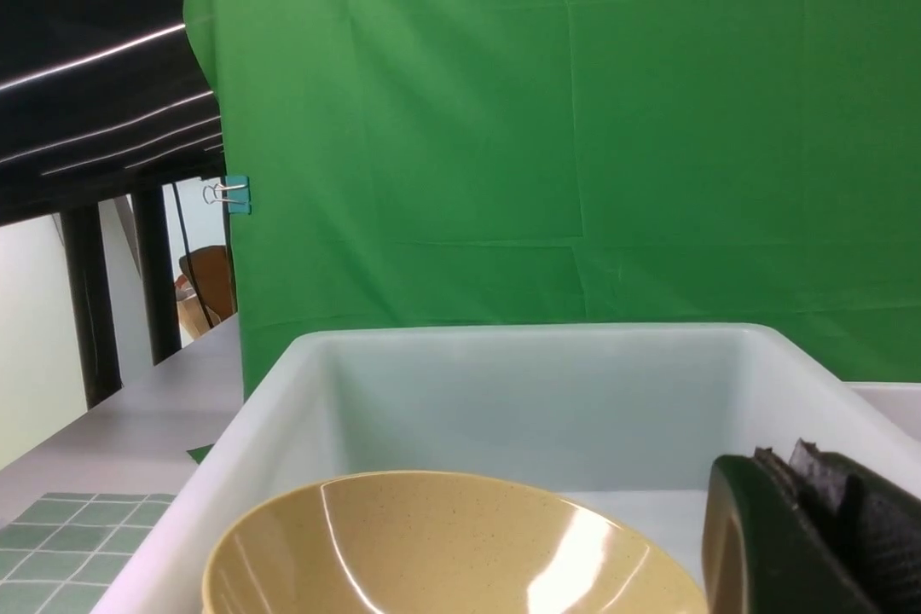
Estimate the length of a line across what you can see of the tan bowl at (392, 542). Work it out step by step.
Actual size: about 21.1 cm
Edge pixels: (220, 542), (651, 542)
Size in the image = 651 - 220 = 431 px
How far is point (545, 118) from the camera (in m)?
0.644
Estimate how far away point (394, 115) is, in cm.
65.5
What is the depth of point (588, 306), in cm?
69.1
